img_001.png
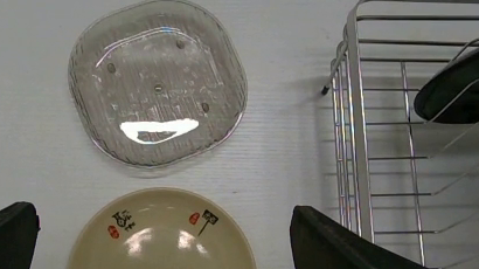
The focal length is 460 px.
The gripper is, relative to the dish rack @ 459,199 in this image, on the left.
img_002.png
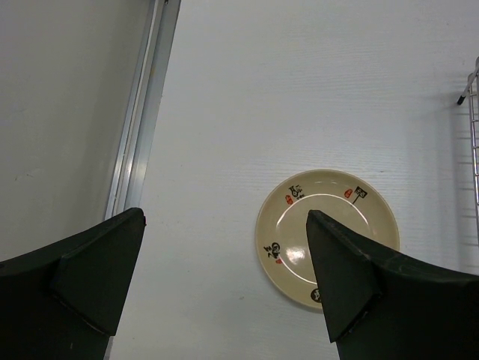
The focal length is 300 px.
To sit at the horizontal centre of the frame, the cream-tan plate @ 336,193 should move left.
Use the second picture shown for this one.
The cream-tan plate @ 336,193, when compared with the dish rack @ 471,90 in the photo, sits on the left.
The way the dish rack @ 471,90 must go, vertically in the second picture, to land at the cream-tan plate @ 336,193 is down.
